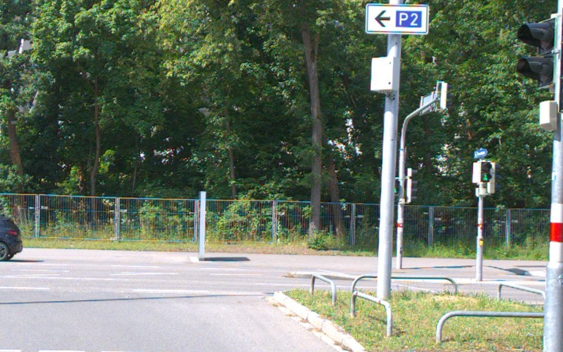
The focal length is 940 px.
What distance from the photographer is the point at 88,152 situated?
1783 inches

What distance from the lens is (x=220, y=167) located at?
4374cm

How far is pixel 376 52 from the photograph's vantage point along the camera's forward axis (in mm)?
44338

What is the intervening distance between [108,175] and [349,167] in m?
12.2

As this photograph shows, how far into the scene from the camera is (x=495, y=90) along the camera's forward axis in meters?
45.7

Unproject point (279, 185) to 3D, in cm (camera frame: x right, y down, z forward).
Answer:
(-8, 44, 4319)

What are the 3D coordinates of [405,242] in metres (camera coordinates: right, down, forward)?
(5.49, 2.84, 42.46)

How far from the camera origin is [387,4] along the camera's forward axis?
15777 mm

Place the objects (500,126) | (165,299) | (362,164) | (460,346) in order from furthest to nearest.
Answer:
(500,126) → (362,164) → (165,299) → (460,346)

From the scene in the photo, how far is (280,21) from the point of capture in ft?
121

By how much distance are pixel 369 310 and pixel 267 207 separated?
29.8 meters

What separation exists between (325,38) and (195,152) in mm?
8022

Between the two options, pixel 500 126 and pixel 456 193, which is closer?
pixel 456 193

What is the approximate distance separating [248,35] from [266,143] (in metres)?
4.81

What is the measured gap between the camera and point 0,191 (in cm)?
4265

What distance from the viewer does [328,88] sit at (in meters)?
48.1

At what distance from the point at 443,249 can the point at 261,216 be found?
8442mm

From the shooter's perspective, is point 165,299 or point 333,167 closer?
point 165,299

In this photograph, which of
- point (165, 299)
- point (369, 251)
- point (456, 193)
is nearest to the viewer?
point (165, 299)

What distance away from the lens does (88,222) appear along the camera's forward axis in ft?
142

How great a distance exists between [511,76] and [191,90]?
15.4 m

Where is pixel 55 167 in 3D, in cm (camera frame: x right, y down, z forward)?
(-1102, -39, 4506)

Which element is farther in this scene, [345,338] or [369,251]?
[369,251]
